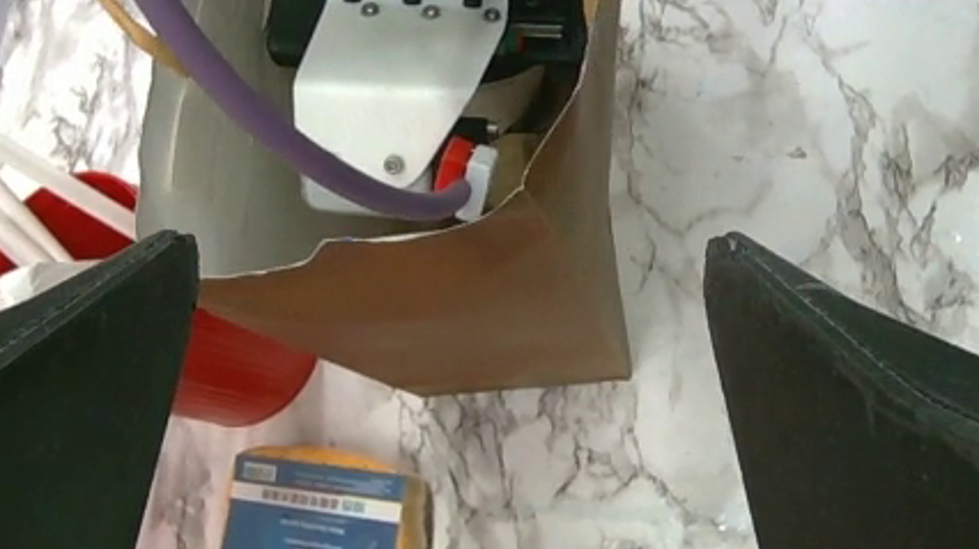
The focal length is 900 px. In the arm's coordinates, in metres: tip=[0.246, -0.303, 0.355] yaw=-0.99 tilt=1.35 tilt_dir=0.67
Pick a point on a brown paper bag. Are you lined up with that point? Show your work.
Brown paper bag: at (497, 304)
Spot straight below the gripper: (728, 469)
Error right in the picture ≈ -0.046 m
Error up in the picture ≈ 0.035 m
Picture right, in the arm's axes = (cos(yaw), sin(yaw)) = (cos(-0.99), sin(-0.99)) = (0.549, -0.836)
Picture up, in the arm's axes = (-sin(yaw), cos(yaw)) = (0.836, 0.549)
Move = error right × picture right + error up × picture up = -0.046 × (0.549, -0.836) + 0.035 × (0.836, 0.549) = (0.004, 0.058) m
Target = tip + move = (0.246, -0.303) + (0.004, 0.058) = (0.250, -0.245) m
Length of the move = √(0.004² + 0.058²) = 0.058 m
Lined up (within 0.02 m)? 0.058 ≥ 0.02, so no
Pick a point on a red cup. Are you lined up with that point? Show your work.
Red cup: at (242, 375)
Spot straight below the gripper: (728, 469)
Error right in the picture ≈ -0.239 m
Error up in the picture ≈ 0.050 m
Picture right, in the arm's axes = (cos(yaw), sin(yaw)) = (cos(-0.99), sin(-0.99)) = (0.549, -0.836)
Picture up, in the arm's axes = (-sin(yaw), cos(yaw)) = (0.836, 0.549)
Move = error right × picture right + error up × picture up = -0.239 × (0.549, -0.836) + 0.050 × (0.836, 0.549) = (-0.089, 0.227) m
Target = tip + move = (0.246, -0.303) + (-0.089, 0.227) = (0.157, -0.076) m
Length of the move = √((-0.089)² + 0.227²) = 0.244 m
Lined up (within 0.02 m)? 0.244 ≥ 0.02, so no
